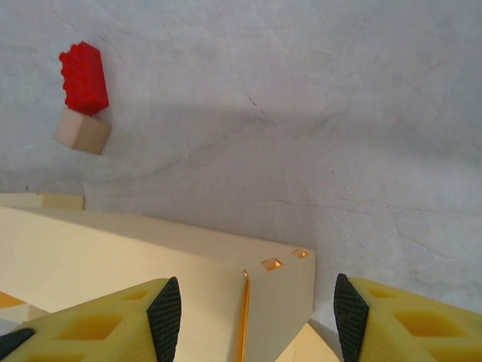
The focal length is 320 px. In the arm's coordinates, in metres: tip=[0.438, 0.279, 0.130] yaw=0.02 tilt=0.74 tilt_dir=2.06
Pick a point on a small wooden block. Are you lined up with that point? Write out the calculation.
Small wooden block: pixel (82, 132)
Going straight down, the gripper lands at: (326, 262)
Error right in the picture ~ -0.195 m
Error up in the picture ~ 0.104 m
Picture right, in the arm's axes = (cos(yaw), sin(yaw)) = (cos(0.02), sin(0.02)) = (1.000, 0.020)
Picture up, in the arm's axes = (-sin(yaw), cos(yaw)) = (-0.020, 1.000)
Move = error right * picture right + error up * picture up = -0.195 * (1.000, 0.020) + 0.104 * (-0.020, 1.000) = (-0.197, 0.100) m
Goal = tip + move = (0.438, 0.279) + (-0.197, 0.100) = (0.241, 0.379) m
Length of the move = sqrt((-0.197)**2 + 0.100**2) = 0.221 m
Lined up (within 0.02 m)? 0.221 >= 0.02, so no
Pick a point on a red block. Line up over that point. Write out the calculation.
Red block: pixel (84, 86)
Going straight down, the gripper lands at: (326, 262)
Error right in the picture ~ -0.203 m
Error up in the picture ~ 0.150 m
Picture right, in the arm's axes = (cos(yaw), sin(yaw)) = (cos(0.02), sin(0.02)) = (1.000, 0.020)
Picture up, in the arm's axes = (-sin(yaw), cos(yaw)) = (-0.020, 1.000)
Move = error right * picture right + error up * picture up = -0.203 * (1.000, 0.020) + 0.150 * (-0.020, 1.000) = (-0.206, 0.146) m
Goal = tip + move = (0.438, 0.279) + (-0.206, 0.146) = (0.232, 0.425) m
Length of the move = sqrt((-0.206)**2 + 0.146**2) = 0.252 m
Lined up before the move (within 0.02 m)? 0.252 >= 0.02, so no
